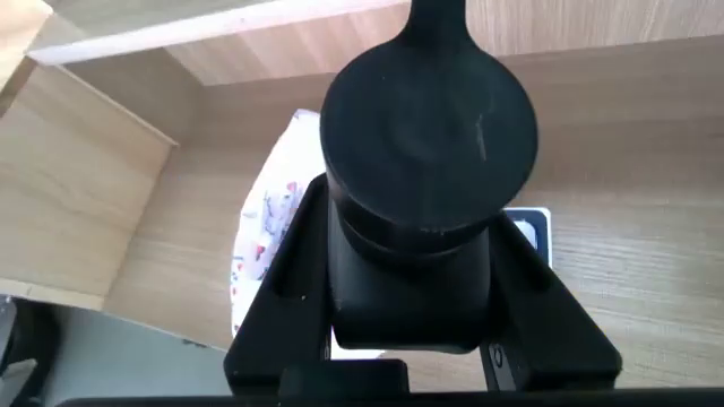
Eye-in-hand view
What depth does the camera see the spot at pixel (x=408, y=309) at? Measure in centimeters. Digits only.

8.2

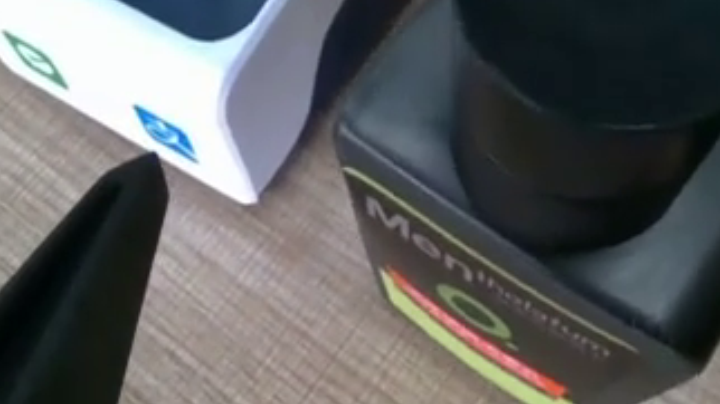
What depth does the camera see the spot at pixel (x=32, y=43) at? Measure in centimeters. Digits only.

18.7

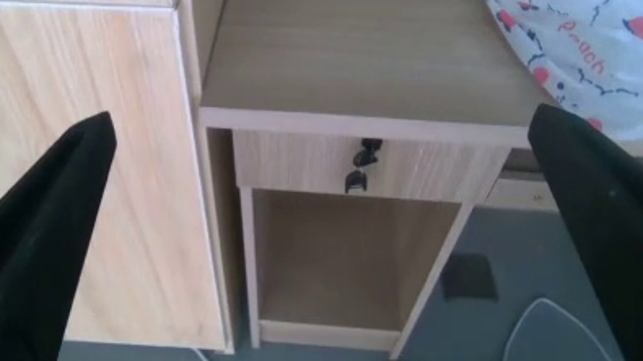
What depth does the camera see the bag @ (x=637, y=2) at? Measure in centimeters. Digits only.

48.5

